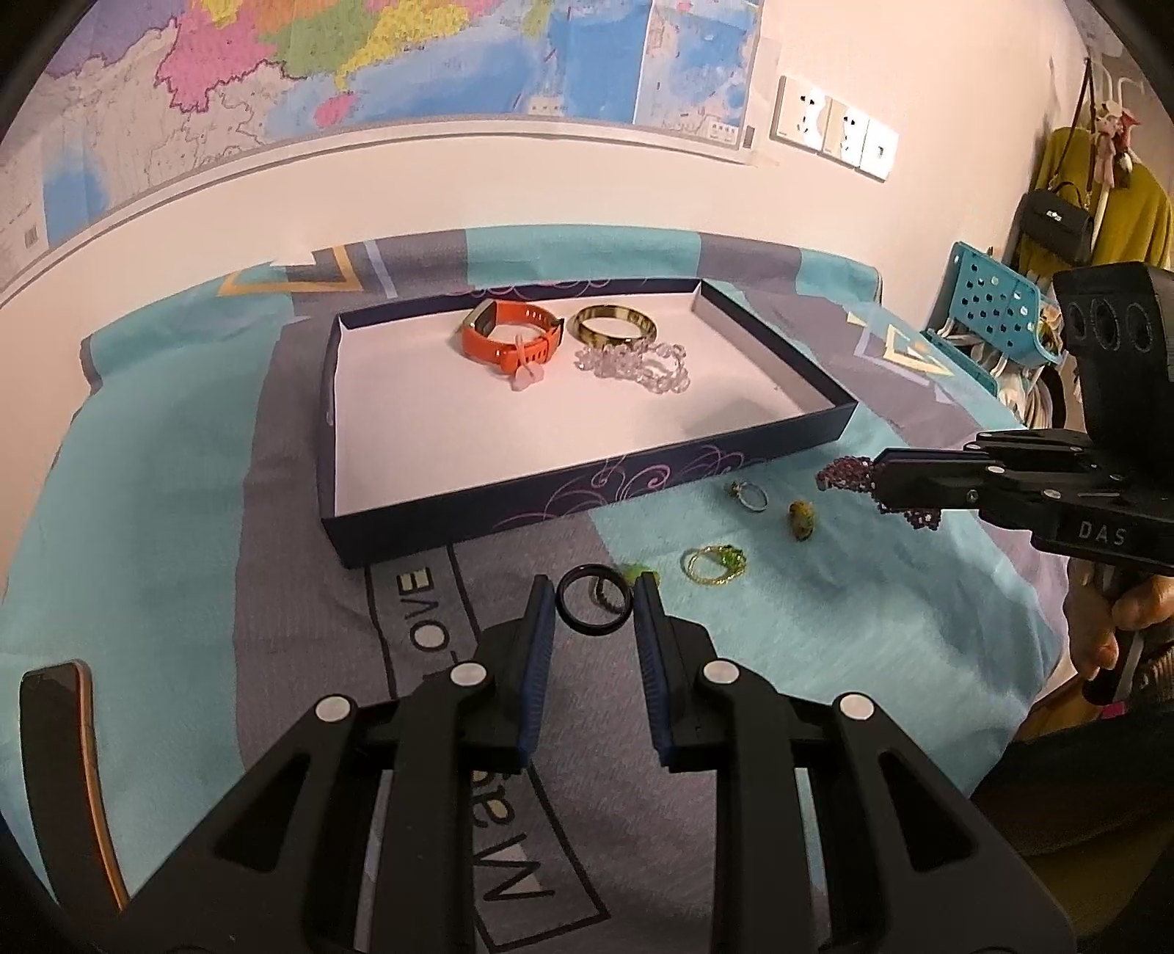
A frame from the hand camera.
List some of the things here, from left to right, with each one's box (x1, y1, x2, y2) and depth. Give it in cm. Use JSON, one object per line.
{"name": "orange smart band", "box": [460, 299, 564, 375], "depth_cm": 27.1}
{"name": "gold ring", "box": [567, 305, 657, 349], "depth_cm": 31.1}
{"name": "gold ring", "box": [682, 545, 748, 586], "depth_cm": 19.0}
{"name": "silver ring", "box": [728, 481, 769, 513], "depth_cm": 22.4}
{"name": "green brown bead", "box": [788, 500, 816, 542], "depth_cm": 20.4}

